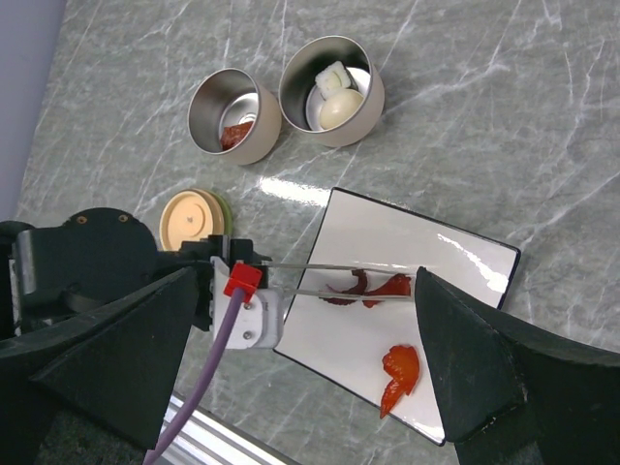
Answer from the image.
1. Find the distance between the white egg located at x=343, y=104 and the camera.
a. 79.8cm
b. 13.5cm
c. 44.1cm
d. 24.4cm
c
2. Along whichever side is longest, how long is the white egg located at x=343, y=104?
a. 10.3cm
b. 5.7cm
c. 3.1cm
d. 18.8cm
b
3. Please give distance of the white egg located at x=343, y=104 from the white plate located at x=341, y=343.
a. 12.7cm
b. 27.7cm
b
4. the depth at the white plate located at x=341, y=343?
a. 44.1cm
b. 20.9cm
a
